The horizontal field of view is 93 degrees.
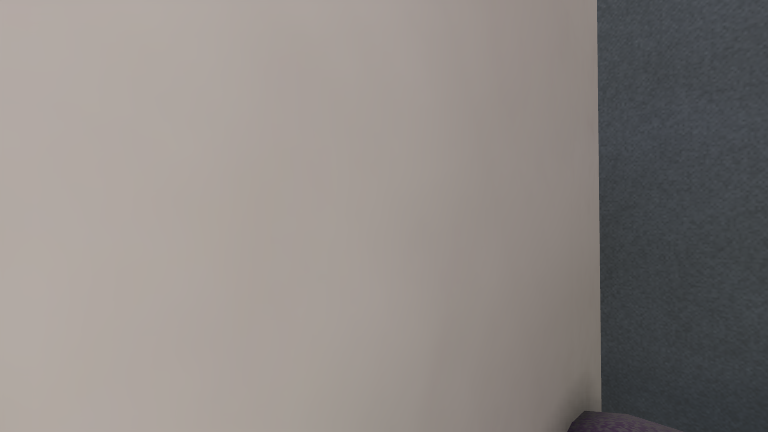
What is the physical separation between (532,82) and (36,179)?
0.287 meters

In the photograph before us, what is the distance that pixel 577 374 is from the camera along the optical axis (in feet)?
1.256

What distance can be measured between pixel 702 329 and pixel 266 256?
3.908ft

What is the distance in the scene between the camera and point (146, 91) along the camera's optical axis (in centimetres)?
8.8

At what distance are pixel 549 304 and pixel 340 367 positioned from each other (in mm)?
237

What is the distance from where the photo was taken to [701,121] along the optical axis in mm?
874

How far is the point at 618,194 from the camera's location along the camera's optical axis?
3.292ft

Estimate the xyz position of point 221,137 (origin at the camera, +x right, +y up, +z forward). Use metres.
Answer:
(-0.045, 0.022, 0.101)

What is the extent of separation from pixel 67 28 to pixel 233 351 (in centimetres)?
8.6

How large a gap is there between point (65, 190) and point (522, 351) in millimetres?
275

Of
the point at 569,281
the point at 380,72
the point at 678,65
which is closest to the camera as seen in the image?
the point at 380,72

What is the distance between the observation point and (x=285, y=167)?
117mm

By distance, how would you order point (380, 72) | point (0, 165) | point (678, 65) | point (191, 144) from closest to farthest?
point (0, 165) < point (191, 144) < point (380, 72) < point (678, 65)

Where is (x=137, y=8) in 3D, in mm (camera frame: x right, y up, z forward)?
(-58, 49, 86)

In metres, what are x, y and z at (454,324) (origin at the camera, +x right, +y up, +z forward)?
(0.038, -0.058, 0.196)

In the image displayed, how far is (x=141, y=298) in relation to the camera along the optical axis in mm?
88

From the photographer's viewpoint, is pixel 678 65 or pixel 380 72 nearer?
pixel 380 72

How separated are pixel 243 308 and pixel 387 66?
0.109 metres

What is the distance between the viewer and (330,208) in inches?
5.15

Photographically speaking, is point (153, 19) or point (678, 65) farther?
point (678, 65)

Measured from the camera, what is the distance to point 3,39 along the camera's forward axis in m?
0.070

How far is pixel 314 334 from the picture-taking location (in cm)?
12.6

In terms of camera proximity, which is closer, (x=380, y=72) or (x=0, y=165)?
(x=0, y=165)
